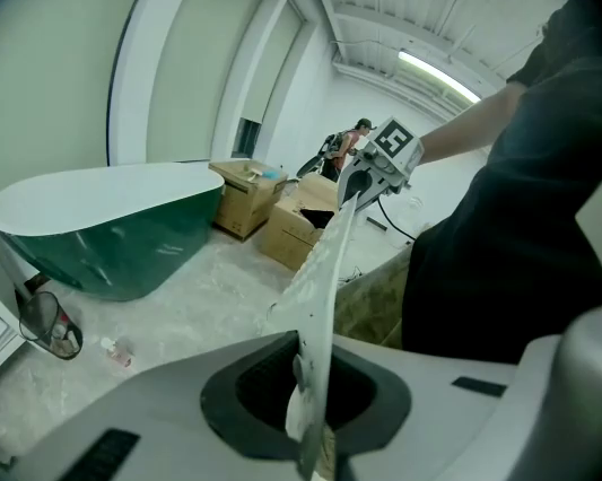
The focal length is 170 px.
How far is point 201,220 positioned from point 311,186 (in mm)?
995

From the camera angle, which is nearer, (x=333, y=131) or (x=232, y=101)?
(x=232, y=101)

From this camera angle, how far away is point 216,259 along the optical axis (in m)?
1.22

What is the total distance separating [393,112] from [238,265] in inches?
157.62

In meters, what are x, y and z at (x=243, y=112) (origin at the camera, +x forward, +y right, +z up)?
(1.781, -0.708, 1.609)

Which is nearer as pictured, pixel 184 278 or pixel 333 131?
pixel 184 278

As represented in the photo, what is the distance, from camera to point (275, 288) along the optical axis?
47.49 inches

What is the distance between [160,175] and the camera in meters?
0.99

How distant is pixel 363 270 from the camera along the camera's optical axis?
1910 millimetres

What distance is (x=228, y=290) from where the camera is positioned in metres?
1.04

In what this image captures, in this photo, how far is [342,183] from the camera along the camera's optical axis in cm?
33.4

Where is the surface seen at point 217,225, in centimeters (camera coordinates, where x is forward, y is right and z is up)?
(146.9, -76.9, 14.4)

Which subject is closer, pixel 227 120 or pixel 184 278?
pixel 184 278

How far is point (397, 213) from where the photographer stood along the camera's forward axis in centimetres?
328.8

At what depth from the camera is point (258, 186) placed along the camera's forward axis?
3.955ft

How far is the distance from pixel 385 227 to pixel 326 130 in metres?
2.47

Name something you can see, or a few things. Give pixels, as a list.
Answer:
- bathtub (106, 226)

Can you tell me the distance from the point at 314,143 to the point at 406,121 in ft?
6.55
